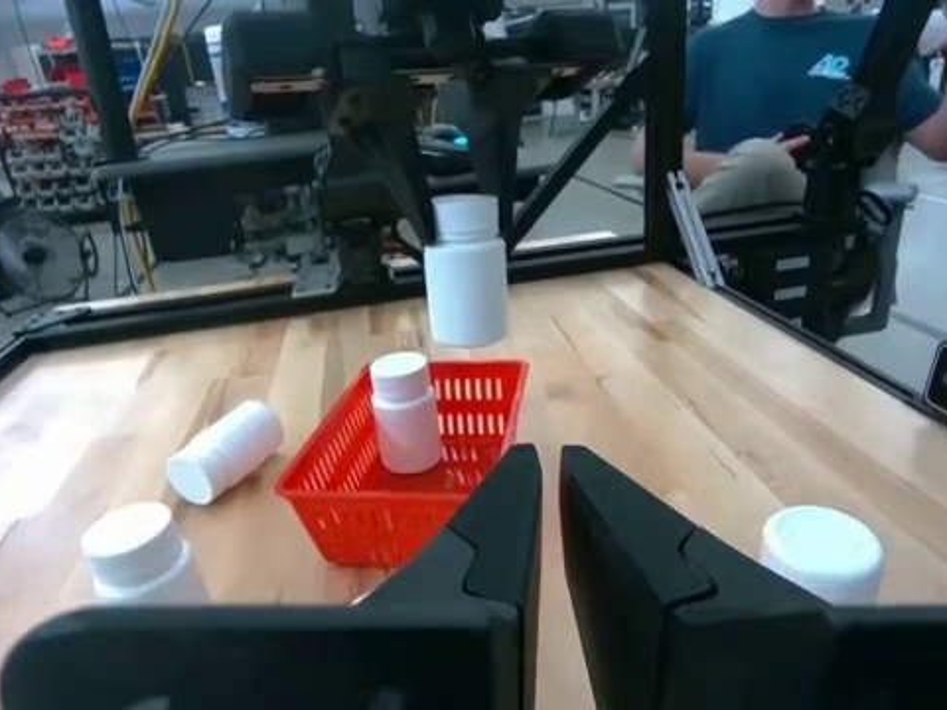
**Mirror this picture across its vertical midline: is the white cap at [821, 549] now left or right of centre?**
left

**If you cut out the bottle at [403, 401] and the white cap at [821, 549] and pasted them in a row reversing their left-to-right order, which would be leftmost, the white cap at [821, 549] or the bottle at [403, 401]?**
the white cap

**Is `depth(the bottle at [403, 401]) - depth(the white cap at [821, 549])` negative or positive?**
positive

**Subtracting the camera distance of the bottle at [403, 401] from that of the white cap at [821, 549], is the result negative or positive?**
negative

